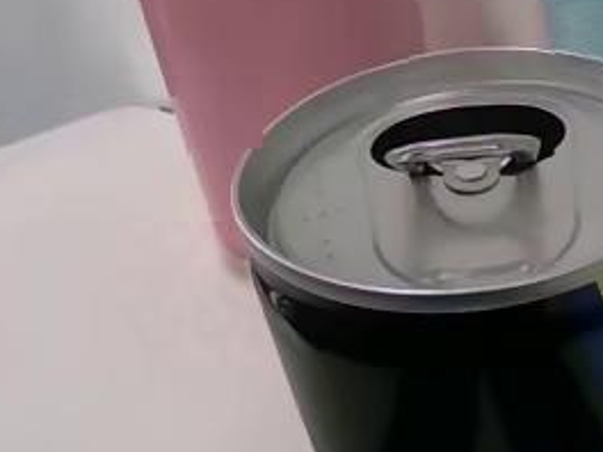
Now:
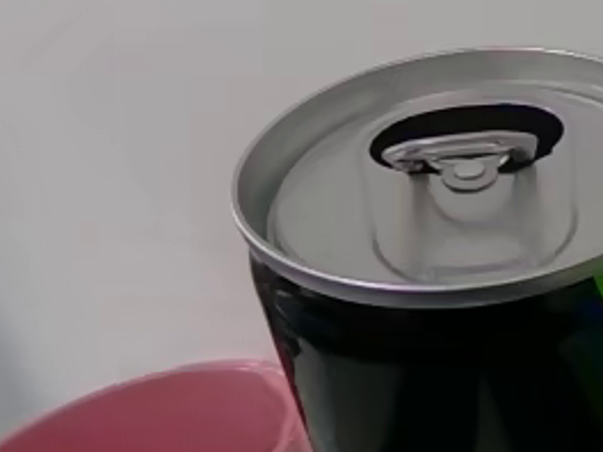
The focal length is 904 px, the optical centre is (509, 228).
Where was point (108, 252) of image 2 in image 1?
out of view
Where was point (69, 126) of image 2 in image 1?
out of view
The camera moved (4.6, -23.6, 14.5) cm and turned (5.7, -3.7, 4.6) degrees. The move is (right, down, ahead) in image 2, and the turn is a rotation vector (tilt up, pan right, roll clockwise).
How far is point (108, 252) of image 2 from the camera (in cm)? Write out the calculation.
Same point in image 1: out of view, so can't triangulate
Estimated depth: about 52.9 cm
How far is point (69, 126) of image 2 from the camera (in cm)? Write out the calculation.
Same point in image 1: out of view, so can't triangulate
Estimated depth: about 49.1 cm
